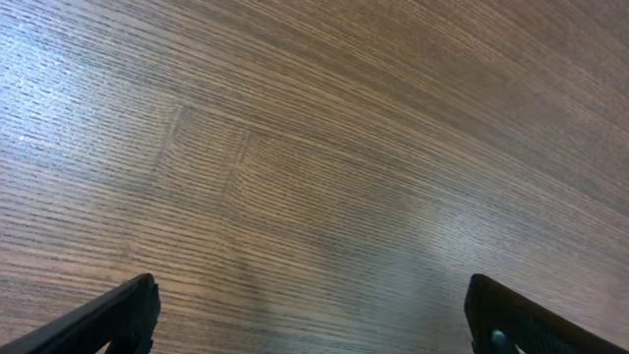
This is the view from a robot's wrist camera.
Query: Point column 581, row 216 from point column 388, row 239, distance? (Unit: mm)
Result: approx. 179 mm
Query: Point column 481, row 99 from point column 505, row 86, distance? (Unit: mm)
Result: approx. 25 mm
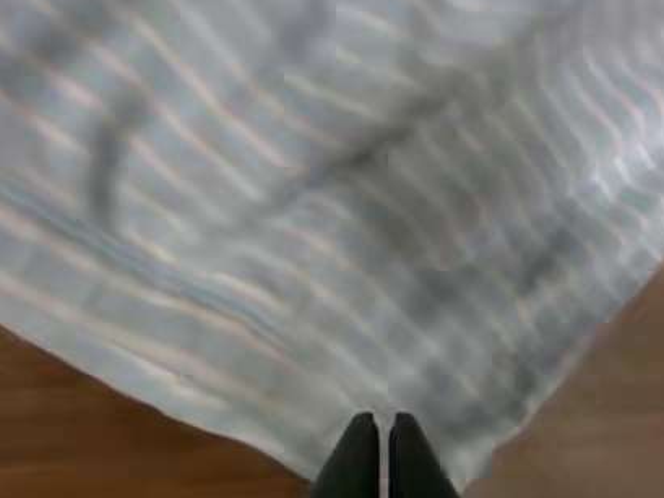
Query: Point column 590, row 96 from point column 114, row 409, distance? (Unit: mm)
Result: approx. 164 mm
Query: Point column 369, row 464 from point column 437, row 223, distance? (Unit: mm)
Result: approx. 93 mm
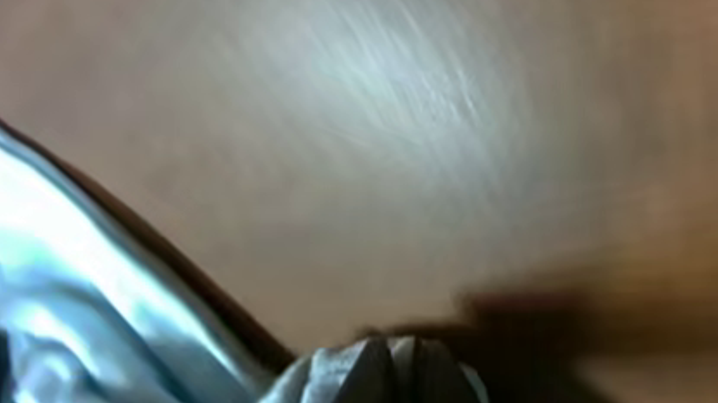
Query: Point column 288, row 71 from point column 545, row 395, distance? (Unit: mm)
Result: approx. 74 mm
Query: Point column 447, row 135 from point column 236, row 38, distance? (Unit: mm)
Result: approx. 50 mm
